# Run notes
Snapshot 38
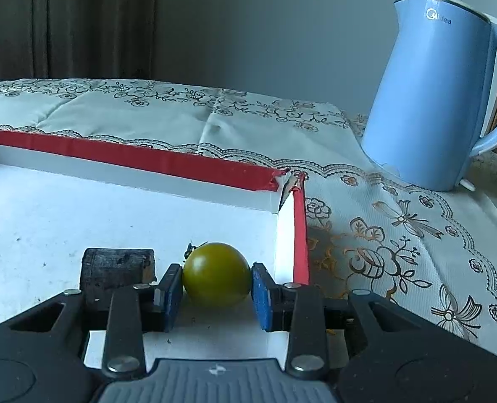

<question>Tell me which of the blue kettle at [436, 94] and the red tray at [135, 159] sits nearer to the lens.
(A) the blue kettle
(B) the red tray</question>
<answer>(B)</answer>
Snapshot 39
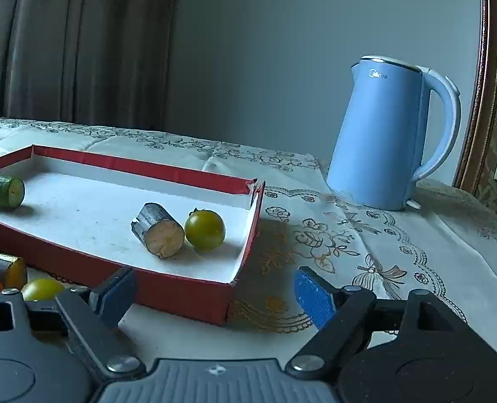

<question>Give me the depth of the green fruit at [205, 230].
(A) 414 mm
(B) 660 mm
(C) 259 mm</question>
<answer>(C)</answer>
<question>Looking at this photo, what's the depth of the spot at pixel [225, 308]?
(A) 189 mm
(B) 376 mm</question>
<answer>(A)</answer>
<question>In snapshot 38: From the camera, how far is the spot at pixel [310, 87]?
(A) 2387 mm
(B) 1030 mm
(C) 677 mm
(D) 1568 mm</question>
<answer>(B)</answer>
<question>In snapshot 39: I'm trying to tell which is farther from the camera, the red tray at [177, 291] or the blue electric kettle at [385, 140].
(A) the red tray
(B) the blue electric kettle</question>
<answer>(B)</answer>
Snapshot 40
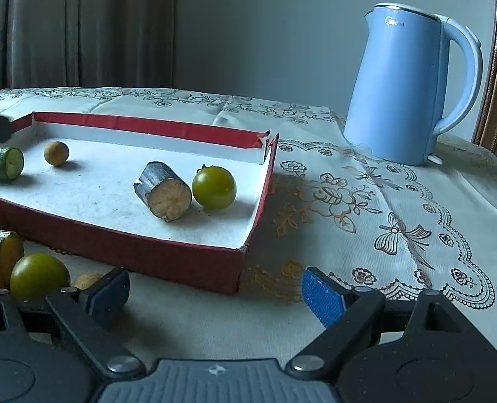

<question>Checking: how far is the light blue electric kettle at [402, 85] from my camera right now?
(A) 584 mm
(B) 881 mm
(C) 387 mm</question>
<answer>(C)</answer>
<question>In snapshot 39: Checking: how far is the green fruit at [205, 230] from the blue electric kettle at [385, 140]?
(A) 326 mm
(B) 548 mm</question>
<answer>(A)</answer>
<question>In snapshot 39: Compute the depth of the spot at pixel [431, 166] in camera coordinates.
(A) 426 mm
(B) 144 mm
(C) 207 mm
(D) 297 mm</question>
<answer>(A)</answer>
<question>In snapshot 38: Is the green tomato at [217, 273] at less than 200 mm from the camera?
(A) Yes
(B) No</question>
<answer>(A)</answer>
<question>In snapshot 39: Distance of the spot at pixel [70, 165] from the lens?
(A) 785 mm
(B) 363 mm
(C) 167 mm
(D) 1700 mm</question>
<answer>(B)</answer>
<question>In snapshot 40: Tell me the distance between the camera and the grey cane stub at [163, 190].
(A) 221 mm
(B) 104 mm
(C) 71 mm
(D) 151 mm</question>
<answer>(A)</answer>
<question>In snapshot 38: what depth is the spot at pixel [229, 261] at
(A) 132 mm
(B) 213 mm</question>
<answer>(A)</answer>
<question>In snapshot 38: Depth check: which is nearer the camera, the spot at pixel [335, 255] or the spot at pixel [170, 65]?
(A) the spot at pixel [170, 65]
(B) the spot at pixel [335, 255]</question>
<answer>(B)</answer>
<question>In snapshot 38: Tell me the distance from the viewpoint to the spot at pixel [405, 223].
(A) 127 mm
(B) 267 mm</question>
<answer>(B)</answer>
